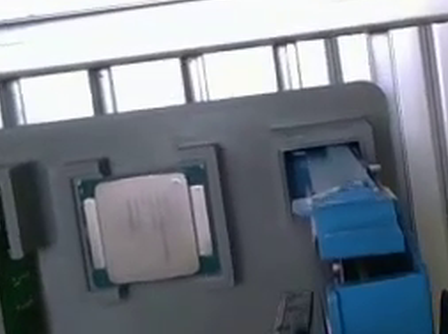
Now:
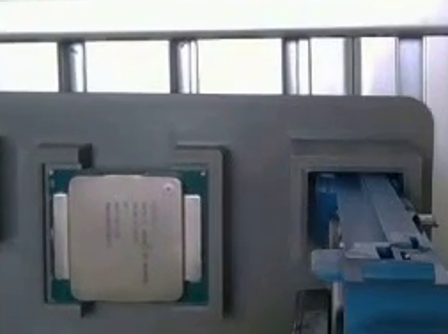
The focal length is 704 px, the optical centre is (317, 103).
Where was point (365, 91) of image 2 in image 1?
[340, 83]
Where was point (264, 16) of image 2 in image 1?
[248, 30]
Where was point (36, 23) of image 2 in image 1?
[52, 58]
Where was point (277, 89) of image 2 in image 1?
[265, 90]
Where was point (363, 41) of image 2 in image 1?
[340, 39]
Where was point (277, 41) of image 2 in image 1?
[268, 48]
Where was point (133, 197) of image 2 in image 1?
[154, 194]
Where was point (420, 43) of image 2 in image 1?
[387, 35]
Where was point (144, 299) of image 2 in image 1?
[172, 279]
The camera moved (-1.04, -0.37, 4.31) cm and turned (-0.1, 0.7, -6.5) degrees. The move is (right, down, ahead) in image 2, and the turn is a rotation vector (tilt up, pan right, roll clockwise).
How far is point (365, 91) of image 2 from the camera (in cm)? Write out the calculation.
In image 1: (340, 83)
Lens distortion: small
Corrected for the turn = (340, 83) rotated by (0.1, -0.7, 6.5) degrees = (334, 84)
Shift in x = 334 − 365 = -31 px
Pixels from centre = 334 − 317 = 17 px
Depth = (focal length × move right − pixels from centre × move ahead) / shift = (704 × (-1.04) − 17 × 4.31) / (-31) = (-732.16 − 73.27) / (-31) = -805.43 / (-31) = 26.0 cm
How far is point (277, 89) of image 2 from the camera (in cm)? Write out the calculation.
In image 1: (265, 90)
Lens distortion: small
Corrected for the turn = (265, 90) rotated by (0.1, -0.7, 6.5) degrees = (258, 82)
Shift in x = 258 − 277 = -19 px
Pixels from centre = 258 − 317 = -59 px
Depth = (focal length × move right − pixels from centre × move ahead) / shift = (704 × (-1.04) − (-59) × 4.31) / (-19) = (-732.16 − (-254.29)) / (-19) = -477.87 / (-19) = 25.2 cm
